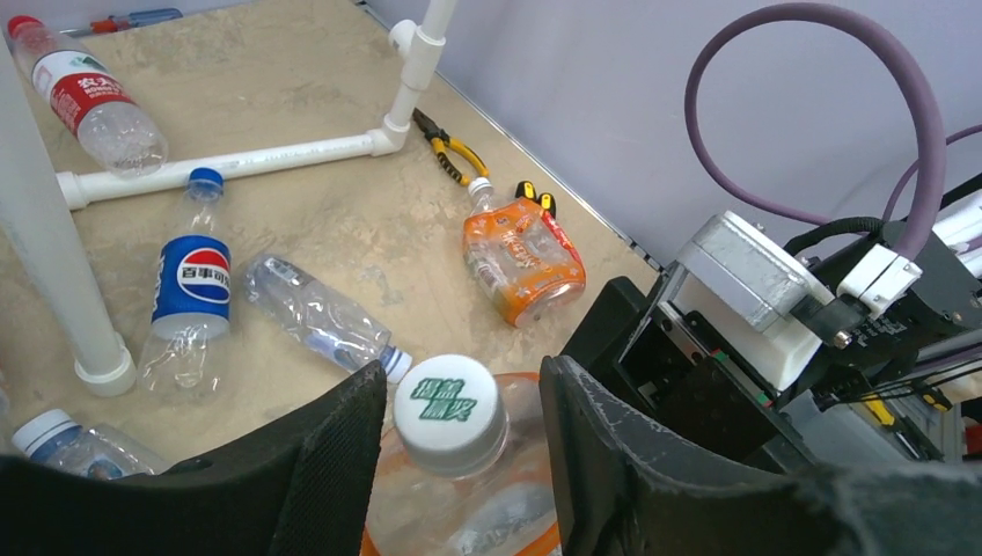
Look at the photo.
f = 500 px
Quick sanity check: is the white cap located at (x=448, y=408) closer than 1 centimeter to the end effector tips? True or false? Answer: false
